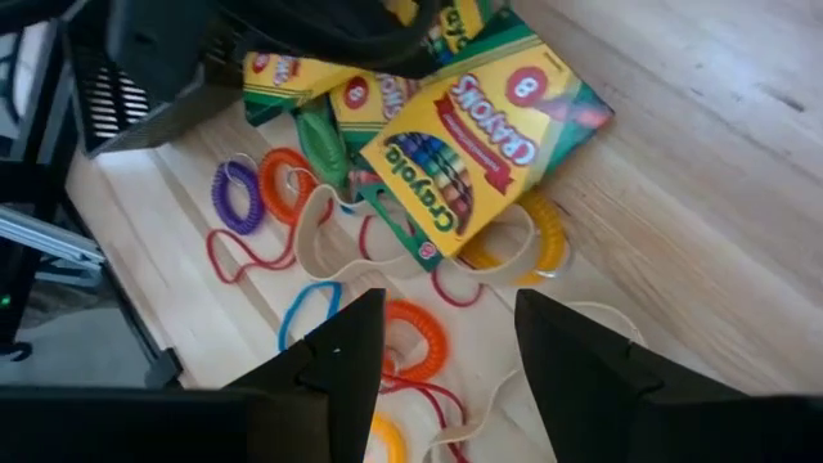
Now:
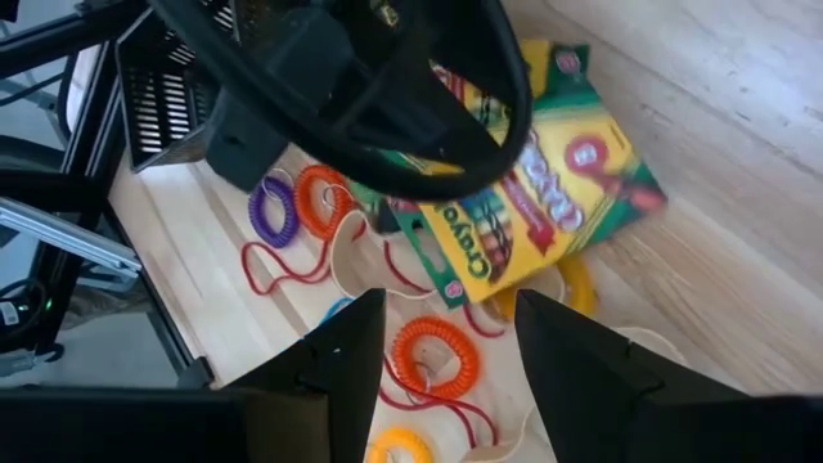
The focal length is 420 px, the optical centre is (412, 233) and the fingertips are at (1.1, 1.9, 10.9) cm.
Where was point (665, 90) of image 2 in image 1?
[623, 68]
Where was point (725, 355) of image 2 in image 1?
[685, 331]
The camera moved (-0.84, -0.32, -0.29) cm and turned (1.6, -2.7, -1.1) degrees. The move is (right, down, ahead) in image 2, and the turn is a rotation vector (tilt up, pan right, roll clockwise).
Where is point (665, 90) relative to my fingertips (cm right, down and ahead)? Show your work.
In image 1: (623, 68)
Lens distortion: small
With the camera's turn undone = (623, 68) rotated by (-1.6, 2.7, 1.1) degrees = (649, 82)
Parallax in x = 649 - 665 = -16 px
Pixels from centre = 649 - 412 = 237 px
Depth = (focal length × move right - pixels from centre × move ahead) / parallax = (420 × (-0.84) - 237 × (-0.29)) / (-16) = (-352.8 - (-68.73)) / (-16) = -284.07 / (-16) = 17.8 cm
Right of the camera ≈ 10.9 cm
Down from the camera ≈ -6.1 cm
Offset = (right, down, depth) - fingertips = (10.9, -6.1, 17.8) - (1.1, 1.9, 10.9) = (9.8, -8.0, 6.9) cm
Would the fingertips close on that exact spot? no
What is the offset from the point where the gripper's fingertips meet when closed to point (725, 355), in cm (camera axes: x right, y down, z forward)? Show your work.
In image 1: (685, 331)
Lens distortion: small, but the point shifts too little to triangulate reliably
Estimated depth ≈ 17.2 cm
Right of the camera ≈ 13.0 cm
Down from the camera ≈ 5.1 cm
Offset = (right, down, depth) - fingertips = (13.0, 5.1, 17.2) - (1.1, 1.9, 10.9) = (11.9, 3.2, 6.3) cm
Would the fingertips close on that exact spot? no
